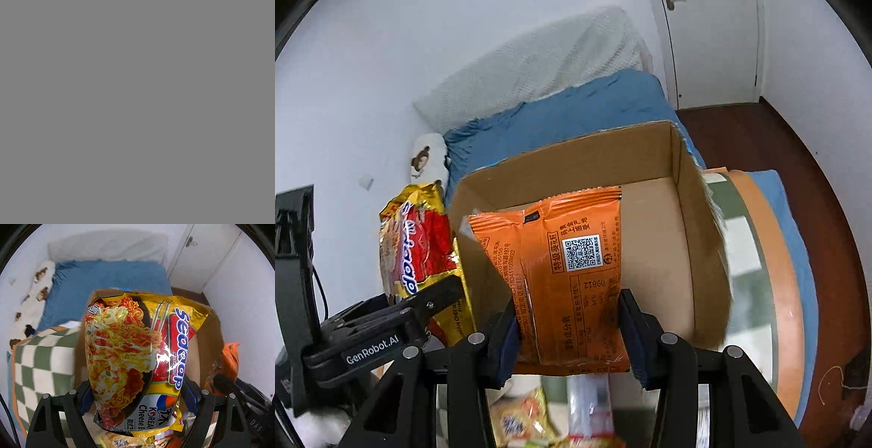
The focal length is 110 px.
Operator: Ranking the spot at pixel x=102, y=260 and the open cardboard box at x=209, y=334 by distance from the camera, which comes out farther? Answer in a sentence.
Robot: Looking at the spot at pixel x=102, y=260 and the open cardboard box at x=209, y=334, the one further back is the spot at pixel x=102, y=260.
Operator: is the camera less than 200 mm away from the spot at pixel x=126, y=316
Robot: Yes
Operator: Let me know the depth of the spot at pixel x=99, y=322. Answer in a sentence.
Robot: The picture puts the spot at pixel x=99, y=322 at a depth of 81 mm.
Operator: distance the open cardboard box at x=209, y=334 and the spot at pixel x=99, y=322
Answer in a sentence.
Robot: The vector from the open cardboard box at x=209, y=334 to the spot at pixel x=99, y=322 has a length of 276 mm.
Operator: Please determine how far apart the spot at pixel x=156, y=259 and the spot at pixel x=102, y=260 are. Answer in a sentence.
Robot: The distance of the spot at pixel x=156, y=259 from the spot at pixel x=102, y=260 is about 694 mm.
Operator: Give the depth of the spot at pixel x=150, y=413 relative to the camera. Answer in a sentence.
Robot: In camera coordinates, the spot at pixel x=150, y=413 has a depth of 71 mm.
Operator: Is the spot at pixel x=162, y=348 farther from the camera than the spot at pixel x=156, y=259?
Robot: No
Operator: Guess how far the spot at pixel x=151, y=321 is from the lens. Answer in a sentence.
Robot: The spot at pixel x=151, y=321 is at a depth of 81 mm.
